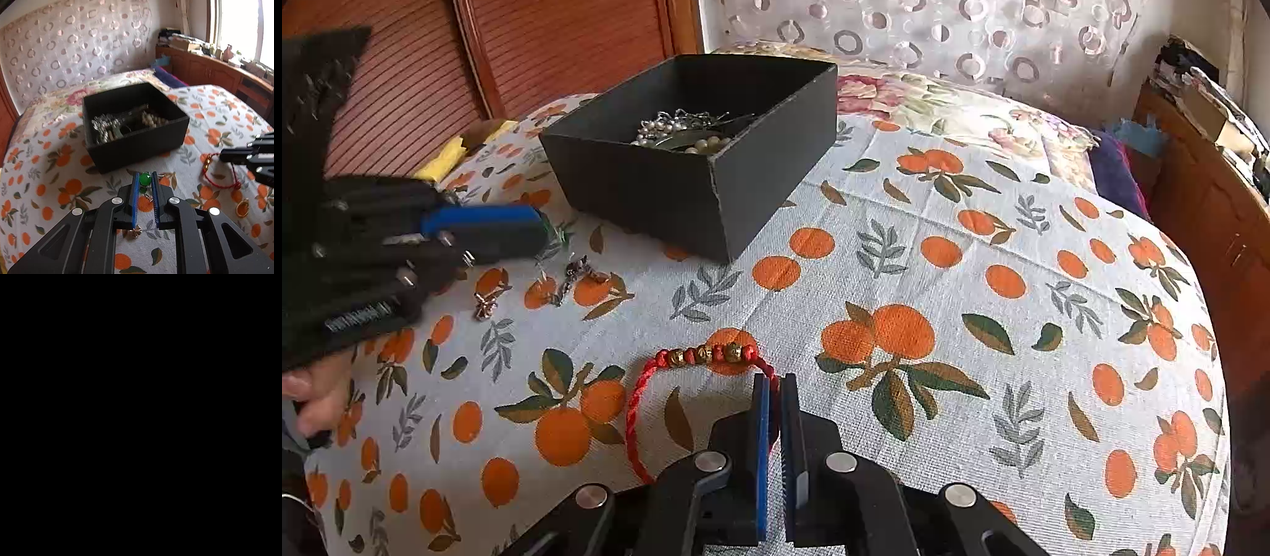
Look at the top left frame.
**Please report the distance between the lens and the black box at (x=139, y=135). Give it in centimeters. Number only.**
13.8

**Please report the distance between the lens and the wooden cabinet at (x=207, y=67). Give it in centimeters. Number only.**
116.3

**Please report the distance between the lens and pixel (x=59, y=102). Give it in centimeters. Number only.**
93.1

